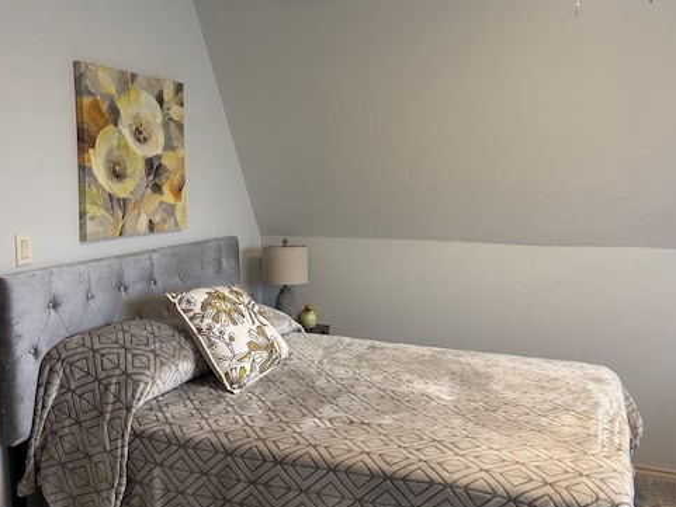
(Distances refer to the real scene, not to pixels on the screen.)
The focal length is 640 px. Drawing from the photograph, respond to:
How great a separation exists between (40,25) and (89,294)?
3.42 feet

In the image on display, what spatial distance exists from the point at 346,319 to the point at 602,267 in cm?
154

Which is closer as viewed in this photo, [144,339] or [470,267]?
[144,339]

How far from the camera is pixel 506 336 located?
374 centimetres

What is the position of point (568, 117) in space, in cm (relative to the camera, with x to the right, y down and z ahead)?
(110, -65, 308)

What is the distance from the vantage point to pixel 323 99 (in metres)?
3.42

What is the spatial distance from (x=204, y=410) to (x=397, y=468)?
0.75 metres

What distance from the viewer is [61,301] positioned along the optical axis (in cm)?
239

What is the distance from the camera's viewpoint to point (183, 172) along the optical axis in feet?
10.7

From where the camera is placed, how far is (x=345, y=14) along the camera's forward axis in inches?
120

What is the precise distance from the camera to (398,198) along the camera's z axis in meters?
3.73

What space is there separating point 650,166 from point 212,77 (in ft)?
7.53

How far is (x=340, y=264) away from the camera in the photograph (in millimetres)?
4071

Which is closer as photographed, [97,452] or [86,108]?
[97,452]

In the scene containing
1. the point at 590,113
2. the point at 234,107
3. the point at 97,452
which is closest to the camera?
the point at 97,452

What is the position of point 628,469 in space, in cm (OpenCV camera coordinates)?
(86, 64, 194)

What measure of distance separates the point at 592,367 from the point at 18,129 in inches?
98.8

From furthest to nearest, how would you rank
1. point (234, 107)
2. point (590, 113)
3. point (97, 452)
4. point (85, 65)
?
point (234, 107), point (590, 113), point (85, 65), point (97, 452)

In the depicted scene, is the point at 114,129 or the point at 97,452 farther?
the point at 114,129

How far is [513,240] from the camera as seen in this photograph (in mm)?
3650

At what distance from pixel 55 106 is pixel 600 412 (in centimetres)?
233

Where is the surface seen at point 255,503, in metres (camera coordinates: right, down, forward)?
(-0.25, 0.76, 1.98)

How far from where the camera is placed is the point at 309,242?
4.13 m
